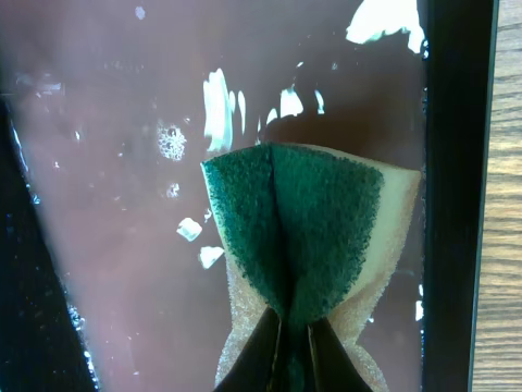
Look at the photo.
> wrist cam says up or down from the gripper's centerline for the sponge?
up
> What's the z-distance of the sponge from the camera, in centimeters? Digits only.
9.0
